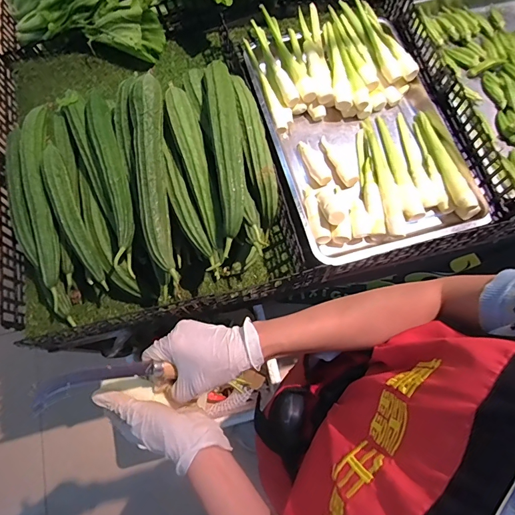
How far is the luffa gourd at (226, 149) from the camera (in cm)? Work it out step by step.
Endpoints: (212, 62), (236, 237)
Real size ≈ 32.5 cm
Size in the image = √((236 − 212)² + (237 − 62)²) = 177 px
Focal length ≈ 380 px
Depth = focal length × real size / size in the image = 380 × 32.5 / 177 = 69.8 cm
